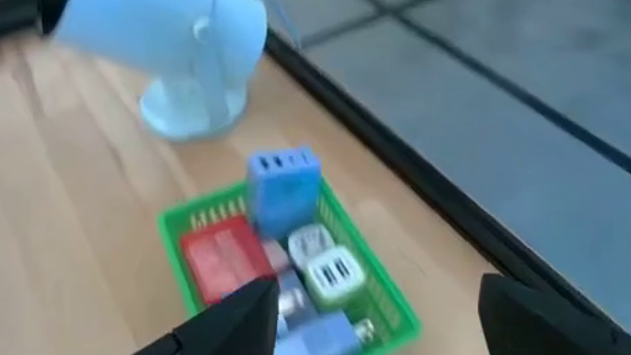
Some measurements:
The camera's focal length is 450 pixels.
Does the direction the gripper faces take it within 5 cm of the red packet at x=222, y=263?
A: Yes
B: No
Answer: B
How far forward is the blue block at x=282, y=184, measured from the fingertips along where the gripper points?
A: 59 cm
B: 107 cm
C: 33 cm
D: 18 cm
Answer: D
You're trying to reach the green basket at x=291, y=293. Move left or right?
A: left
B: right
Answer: A
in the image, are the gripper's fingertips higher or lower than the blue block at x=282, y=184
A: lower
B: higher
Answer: A
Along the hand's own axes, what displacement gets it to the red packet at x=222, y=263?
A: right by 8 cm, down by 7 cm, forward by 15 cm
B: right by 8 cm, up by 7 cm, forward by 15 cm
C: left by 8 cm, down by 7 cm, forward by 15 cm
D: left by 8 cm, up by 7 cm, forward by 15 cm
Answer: C
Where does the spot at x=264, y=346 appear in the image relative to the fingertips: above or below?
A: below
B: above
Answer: A
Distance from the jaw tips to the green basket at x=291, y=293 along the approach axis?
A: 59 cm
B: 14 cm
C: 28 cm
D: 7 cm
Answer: B
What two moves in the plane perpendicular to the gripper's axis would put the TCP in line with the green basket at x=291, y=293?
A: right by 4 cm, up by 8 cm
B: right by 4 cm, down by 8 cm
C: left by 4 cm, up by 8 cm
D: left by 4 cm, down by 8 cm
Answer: D
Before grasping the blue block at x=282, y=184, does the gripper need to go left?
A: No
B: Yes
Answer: B
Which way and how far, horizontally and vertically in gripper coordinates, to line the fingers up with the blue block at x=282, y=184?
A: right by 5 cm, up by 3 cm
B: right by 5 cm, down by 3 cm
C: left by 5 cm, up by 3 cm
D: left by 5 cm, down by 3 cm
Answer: D
